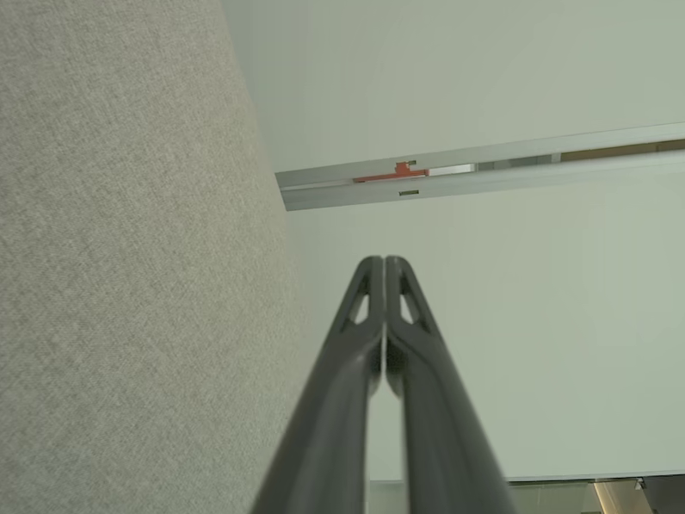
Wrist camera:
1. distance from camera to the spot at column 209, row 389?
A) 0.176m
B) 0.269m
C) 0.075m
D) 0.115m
B)
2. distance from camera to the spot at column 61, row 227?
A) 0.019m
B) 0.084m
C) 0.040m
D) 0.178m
D)
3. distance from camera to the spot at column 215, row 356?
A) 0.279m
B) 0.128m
A)
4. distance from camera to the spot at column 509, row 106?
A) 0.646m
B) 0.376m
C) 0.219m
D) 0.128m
A)
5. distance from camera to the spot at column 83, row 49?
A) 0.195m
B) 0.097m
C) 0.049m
A)
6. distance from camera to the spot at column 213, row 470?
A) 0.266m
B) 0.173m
A)
